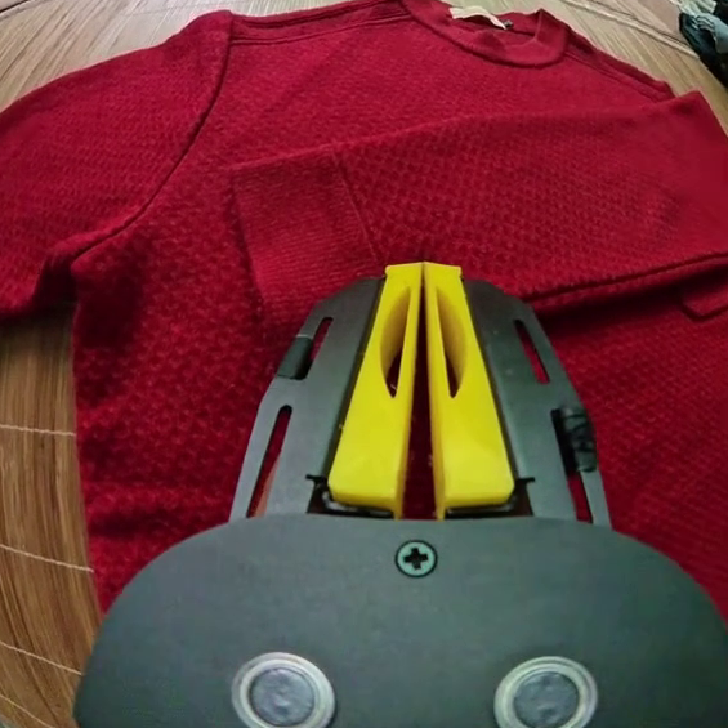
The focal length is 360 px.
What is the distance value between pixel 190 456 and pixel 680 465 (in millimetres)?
263

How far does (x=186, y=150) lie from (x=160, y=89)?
7.6 centimetres

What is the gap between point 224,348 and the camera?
0.162 m

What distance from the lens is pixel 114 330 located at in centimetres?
15.2

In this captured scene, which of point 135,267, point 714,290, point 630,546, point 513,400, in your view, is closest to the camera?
point 630,546

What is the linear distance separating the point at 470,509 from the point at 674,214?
0.306m

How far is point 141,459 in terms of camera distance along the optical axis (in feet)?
0.481

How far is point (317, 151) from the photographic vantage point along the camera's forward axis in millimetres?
181

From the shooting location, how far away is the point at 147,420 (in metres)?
0.151

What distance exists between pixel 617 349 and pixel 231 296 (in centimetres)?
21.1

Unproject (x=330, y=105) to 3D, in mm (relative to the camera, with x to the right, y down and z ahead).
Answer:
(-27, -162, 196)

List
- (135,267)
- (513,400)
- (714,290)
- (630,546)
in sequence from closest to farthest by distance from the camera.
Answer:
(630,546) < (513,400) < (135,267) < (714,290)

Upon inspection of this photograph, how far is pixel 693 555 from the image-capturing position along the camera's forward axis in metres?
0.156

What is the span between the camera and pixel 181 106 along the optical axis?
0.183m

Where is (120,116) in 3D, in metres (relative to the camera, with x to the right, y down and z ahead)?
(-0.175, -0.152, 0.182)

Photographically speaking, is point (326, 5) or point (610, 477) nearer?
point (610, 477)

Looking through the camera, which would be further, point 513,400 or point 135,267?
point 135,267

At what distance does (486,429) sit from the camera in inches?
2.98

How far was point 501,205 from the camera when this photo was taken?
188 mm

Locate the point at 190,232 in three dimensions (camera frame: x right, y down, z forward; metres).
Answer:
(-0.091, -0.062, 0.170)

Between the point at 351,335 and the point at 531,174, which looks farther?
the point at 531,174

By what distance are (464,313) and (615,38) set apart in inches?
21.90

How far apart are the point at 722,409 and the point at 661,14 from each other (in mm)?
903
